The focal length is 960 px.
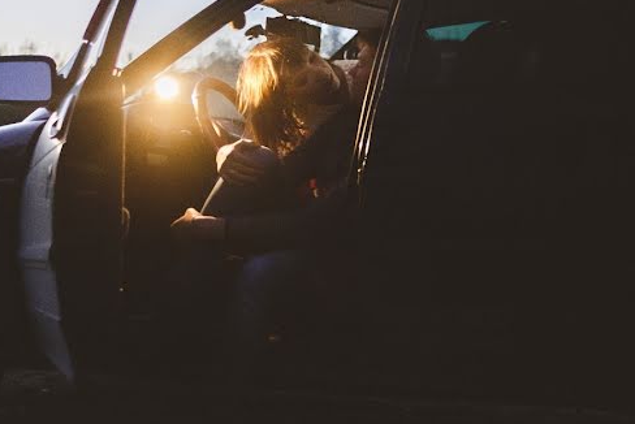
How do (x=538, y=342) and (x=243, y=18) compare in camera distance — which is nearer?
(x=538, y=342)

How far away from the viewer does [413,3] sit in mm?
3093

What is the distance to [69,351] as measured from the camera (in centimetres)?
293

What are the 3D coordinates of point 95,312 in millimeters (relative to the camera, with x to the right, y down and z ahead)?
(-690, 315, 2960)

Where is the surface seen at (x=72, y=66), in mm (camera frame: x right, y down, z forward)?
(-889, -526, 3404)

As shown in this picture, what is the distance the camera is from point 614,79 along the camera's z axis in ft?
9.53

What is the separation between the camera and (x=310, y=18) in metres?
4.49

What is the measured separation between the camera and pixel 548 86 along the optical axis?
9.61ft

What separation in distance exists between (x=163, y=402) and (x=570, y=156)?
153cm

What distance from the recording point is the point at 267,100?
3.45 m

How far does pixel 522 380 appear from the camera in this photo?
2.94 m

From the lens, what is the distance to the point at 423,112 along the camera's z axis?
297cm

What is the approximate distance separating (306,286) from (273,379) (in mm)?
326

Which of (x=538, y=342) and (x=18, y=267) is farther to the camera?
(x=18, y=267)

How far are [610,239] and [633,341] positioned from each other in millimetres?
300

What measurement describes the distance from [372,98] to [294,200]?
0.52 m

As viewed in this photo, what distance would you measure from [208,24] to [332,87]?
1.67 ft

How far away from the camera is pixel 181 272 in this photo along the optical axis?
127 inches

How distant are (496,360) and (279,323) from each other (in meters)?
0.67

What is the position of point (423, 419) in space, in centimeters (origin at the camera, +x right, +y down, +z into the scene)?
(45, 90, 430)
